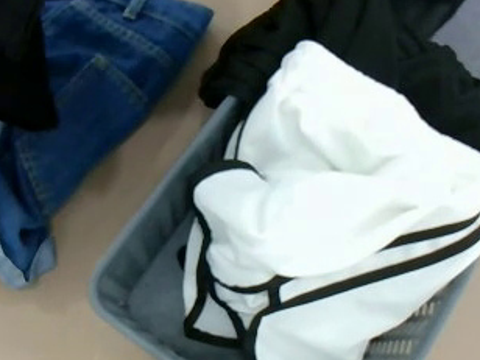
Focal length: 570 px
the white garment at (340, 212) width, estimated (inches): 7.2
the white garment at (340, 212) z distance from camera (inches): 14.9
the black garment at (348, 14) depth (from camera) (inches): 16.0
